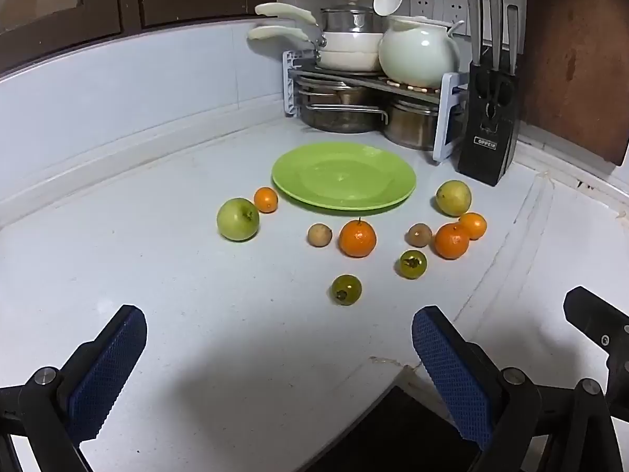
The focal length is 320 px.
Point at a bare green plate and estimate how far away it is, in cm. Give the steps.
Pixel: (310, 187)
Endpoints: (271, 174), (416, 179)
Size in pixels = sqrt((416 - 271)^2 + (179 - 174)^2) = 145 px
True size: about 22.1 cm
Depth = focal length * true size / size in pixels = 320 * 22.1 / 145 = 48.8 cm
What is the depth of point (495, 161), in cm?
45.2
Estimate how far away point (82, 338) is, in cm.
26.3
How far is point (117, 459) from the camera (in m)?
0.17
